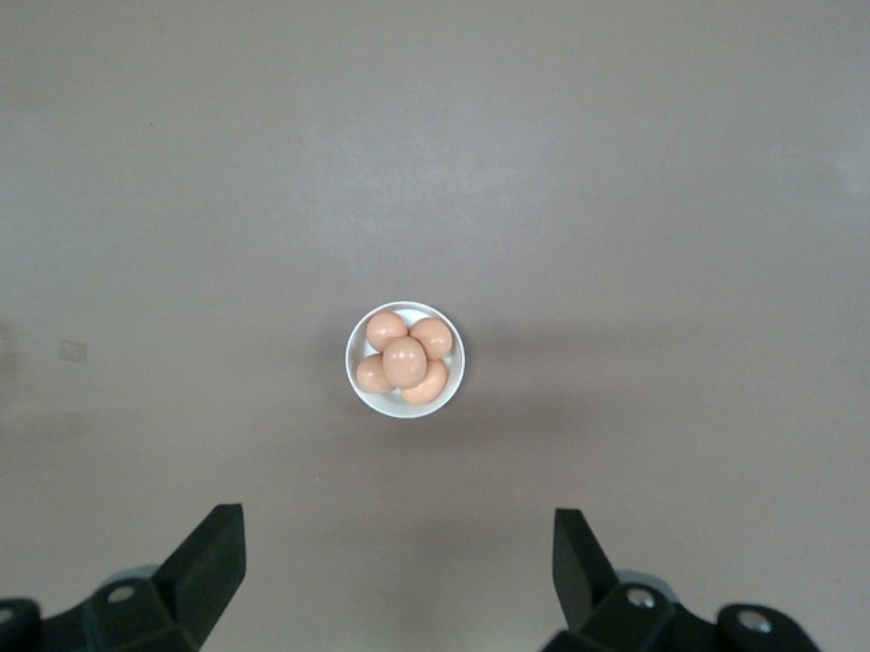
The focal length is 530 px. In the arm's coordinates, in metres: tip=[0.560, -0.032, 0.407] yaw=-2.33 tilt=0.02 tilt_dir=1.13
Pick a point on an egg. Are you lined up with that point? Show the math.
Egg: at (403, 352)
Going straight down, the gripper lands at: (430, 344)
Error right in the image ≈ -0.027 m
Error up in the image ≈ -0.006 m
Image right, in the arm's axes = (cos(yaw), sin(yaw)) = (cos(-2.33), sin(-2.33)) = (-0.688, -0.725)
Image up, in the arm's axes = (-sin(yaw), cos(yaw)) = (0.725, -0.688)
Move = error right · image right + error up · image up = -0.027 · (-0.688, -0.725) + (-0.006) · (0.725, -0.688) = (0.014, 0.024) m
New position = tip + move = (0.560, -0.032) + (0.014, 0.024) = (0.574, -0.008) m
Distance to move = √(0.014² + 0.024²) = 0.028 m
Lined up (within 0.02 m)? 0.028 ≥ 0.02, so no
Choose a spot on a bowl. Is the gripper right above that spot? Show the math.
Bowl: at (388, 404)
Going straight down, the gripper lands at: (430, 344)
Error right in the image ≈ -0.045 m
Error up in the image ≈ -0.063 m
Image right, in the arm's axes = (cos(yaw), sin(yaw)) = (cos(-2.33), sin(-2.33)) = (-0.688, -0.725)
Image up, in the arm's axes = (-sin(yaw), cos(yaw)) = (0.725, -0.688)
Move = error right · image right + error up · image up = -0.045 · (-0.688, -0.725) + (-0.063) · (0.725, -0.688) = (-0.015, 0.076) m
New position = tip + move = (0.560, -0.032) + (-0.015, 0.076) = (0.545, 0.044) m
Distance to move = √((-0.015)² + 0.076²) = 0.077 m
Lined up (within 0.02 m)? 0.077 ≥ 0.02, so no
